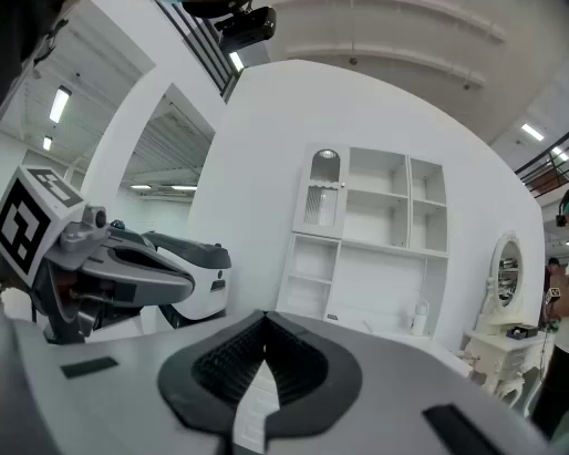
- Which lies at the greater depth: pixel [291, 85] or pixel [231, 231]?
- pixel [291, 85]
- What is the distance between the camera and pixel [115, 207]? Answer in m.
- 4.08 metres
- Any idea how far pixel [231, 231] is from pixel [147, 144]? Answer in m.
- 2.83 metres
